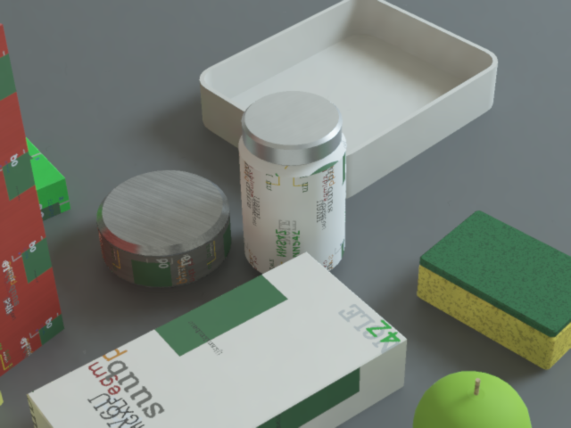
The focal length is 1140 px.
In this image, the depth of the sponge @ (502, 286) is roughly 67.0 cm.
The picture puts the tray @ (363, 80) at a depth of 89.7 cm.
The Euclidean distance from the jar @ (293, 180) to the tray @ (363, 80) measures 25.2 cm.
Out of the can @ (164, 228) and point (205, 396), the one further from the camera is the can @ (164, 228).
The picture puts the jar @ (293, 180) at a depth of 66.6 cm.
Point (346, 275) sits 72.9 cm from the camera.
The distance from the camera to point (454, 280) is 67.8 cm.
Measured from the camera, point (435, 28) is 89.1 cm away.
